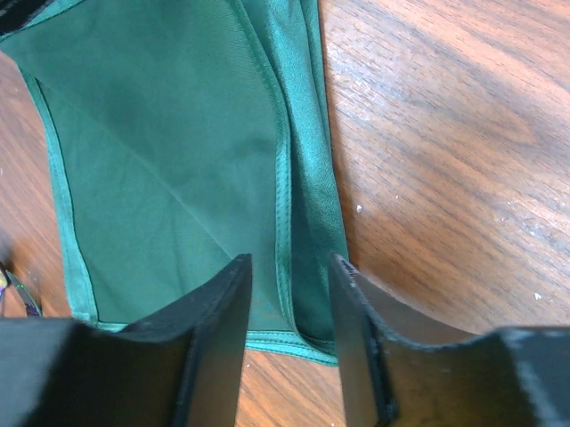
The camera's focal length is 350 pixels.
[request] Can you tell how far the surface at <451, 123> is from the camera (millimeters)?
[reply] 156 mm.
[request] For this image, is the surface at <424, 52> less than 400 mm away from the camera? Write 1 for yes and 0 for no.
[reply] 1
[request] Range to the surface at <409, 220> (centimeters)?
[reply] 17.0 cm.
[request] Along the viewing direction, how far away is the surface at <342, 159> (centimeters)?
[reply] 18.1 cm.
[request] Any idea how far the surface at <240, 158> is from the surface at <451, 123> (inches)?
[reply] 4.3 in.
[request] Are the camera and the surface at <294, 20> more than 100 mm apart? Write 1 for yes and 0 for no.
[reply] 1
